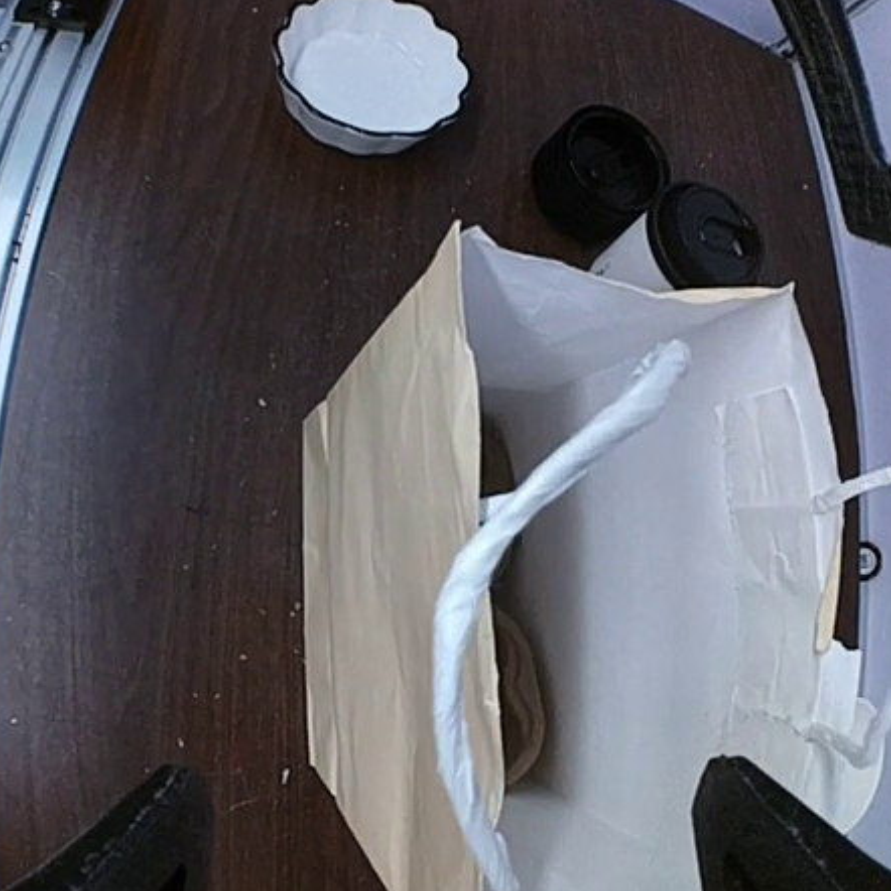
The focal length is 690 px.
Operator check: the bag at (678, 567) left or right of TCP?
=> Right, that's it.
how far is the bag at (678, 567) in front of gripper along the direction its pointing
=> I'd say 168 mm.
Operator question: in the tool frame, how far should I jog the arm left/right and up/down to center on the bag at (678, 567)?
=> Move the gripper 97 mm right and 71 mm down.
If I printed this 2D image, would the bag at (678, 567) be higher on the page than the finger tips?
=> Yes.
